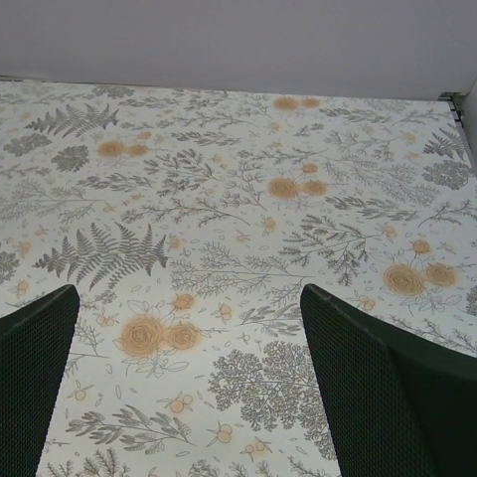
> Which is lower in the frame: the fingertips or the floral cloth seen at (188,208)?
The fingertips
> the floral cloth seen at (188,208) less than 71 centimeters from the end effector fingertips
Yes
